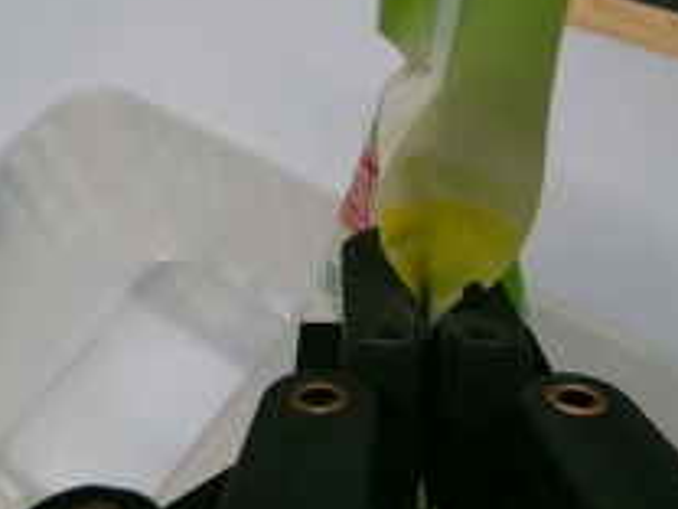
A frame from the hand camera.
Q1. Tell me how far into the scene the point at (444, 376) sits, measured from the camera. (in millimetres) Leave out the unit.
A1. 84

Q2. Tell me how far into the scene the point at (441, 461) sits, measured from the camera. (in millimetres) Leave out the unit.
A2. 84

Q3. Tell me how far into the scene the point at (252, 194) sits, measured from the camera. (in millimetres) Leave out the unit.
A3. 241

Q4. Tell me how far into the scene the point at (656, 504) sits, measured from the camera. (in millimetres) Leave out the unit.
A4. 57

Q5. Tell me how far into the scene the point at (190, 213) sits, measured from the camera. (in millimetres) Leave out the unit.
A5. 287

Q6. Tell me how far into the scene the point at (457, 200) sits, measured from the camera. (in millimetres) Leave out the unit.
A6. 94

